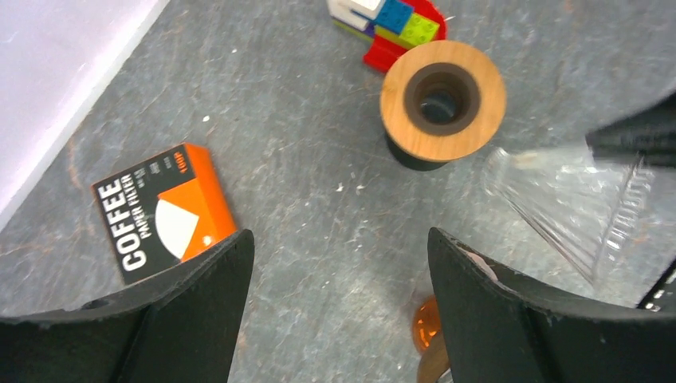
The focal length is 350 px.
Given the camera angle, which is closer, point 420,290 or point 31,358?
point 31,358

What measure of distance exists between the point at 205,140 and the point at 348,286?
0.875 ft

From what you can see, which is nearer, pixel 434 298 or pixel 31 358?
pixel 31 358

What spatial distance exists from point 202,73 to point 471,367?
18.86 inches

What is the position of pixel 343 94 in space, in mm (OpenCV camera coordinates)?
(0, -124, 439)

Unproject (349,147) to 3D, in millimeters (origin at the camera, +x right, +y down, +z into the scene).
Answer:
(8, -57, 434)

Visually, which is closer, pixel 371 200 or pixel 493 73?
pixel 493 73

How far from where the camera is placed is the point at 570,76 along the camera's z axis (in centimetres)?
40.7

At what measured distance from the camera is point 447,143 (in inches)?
10.96

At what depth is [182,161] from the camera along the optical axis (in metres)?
0.40

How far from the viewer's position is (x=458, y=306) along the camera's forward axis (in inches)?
4.28

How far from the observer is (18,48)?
15.49 inches

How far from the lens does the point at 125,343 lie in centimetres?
6.2

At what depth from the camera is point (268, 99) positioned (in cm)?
45.0

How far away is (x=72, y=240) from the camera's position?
0.47 m

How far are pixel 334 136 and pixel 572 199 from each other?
0.30 m

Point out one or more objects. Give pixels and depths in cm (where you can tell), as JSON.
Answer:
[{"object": "wooden ring stand", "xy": [442, 99]}, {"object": "dripper", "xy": [570, 200], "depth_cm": 18.2}]

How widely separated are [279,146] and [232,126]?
0.230 ft
